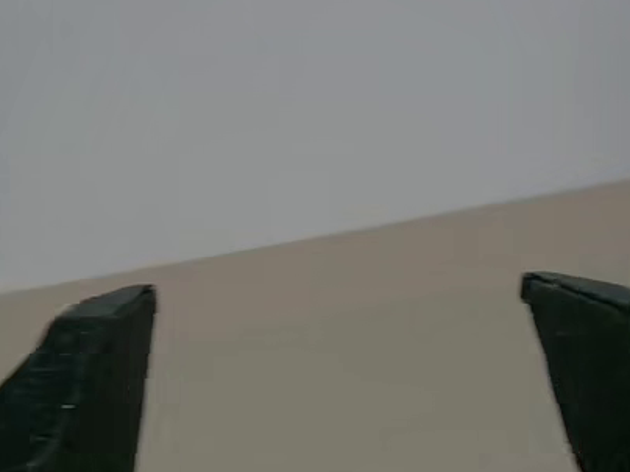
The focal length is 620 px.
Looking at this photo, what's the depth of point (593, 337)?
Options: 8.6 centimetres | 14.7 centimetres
8.6 centimetres
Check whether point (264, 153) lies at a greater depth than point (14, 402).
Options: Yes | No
Yes
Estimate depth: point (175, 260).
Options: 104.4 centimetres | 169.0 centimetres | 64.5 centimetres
64.5 centimetres
